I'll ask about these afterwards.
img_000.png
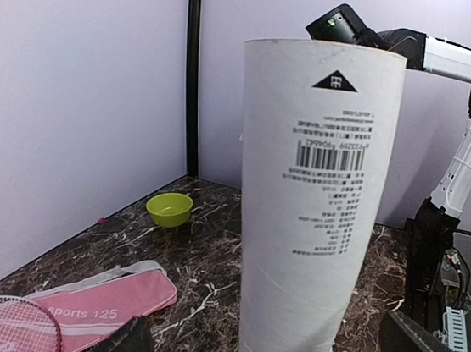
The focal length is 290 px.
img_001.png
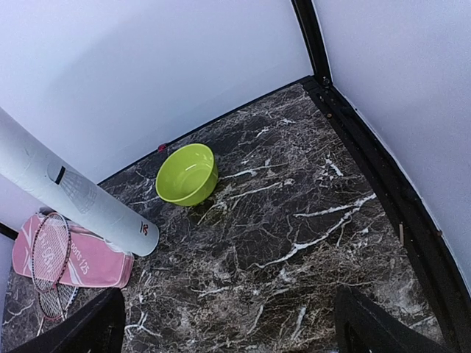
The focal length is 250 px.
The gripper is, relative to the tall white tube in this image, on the right.
